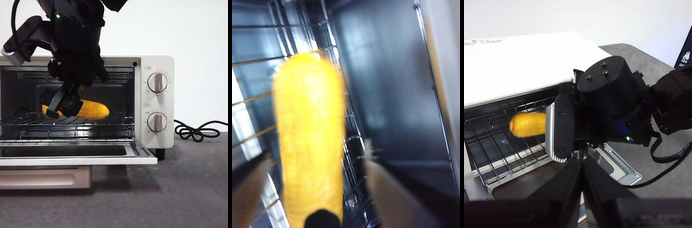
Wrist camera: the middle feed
The estimated depth of the corn seen at (311, 143) from the camera is 0.13 meters.
